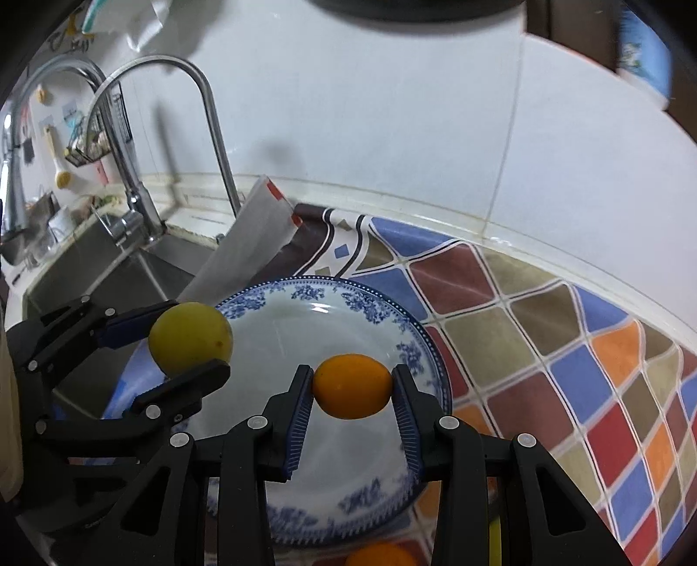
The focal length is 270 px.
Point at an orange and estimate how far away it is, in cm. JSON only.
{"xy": [352, 385], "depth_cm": 10.9}
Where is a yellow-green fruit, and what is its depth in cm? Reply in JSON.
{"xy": [190, 335], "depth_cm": 11.9}
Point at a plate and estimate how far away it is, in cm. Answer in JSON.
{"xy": [352, 482], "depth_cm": 13.8}
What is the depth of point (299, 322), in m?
0.223
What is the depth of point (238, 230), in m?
0.226
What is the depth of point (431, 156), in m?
0.209
